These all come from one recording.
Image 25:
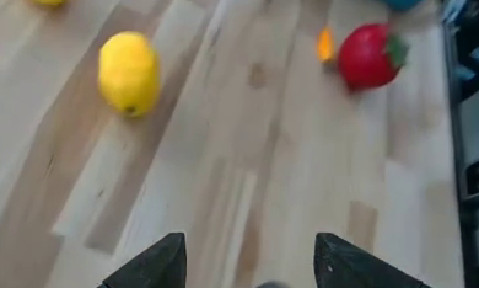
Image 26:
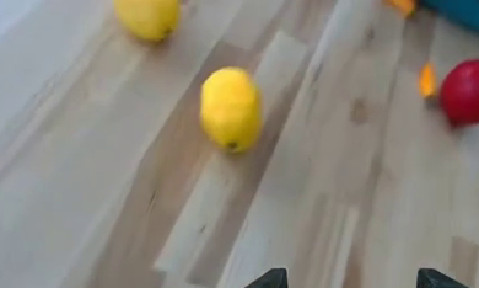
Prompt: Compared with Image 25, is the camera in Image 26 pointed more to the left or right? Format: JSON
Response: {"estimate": "left"}

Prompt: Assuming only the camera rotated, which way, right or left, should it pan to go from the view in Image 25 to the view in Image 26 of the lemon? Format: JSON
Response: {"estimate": "left"}

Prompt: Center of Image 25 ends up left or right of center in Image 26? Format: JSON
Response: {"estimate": "right"}

